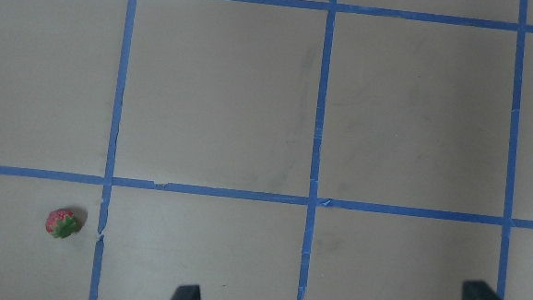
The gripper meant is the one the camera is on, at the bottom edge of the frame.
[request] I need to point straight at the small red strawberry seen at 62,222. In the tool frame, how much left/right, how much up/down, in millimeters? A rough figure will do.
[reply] The gripper should go 277 mm left and 69 mm down.
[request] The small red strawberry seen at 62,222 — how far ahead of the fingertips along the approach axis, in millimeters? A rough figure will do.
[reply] That'd be 308 mm.
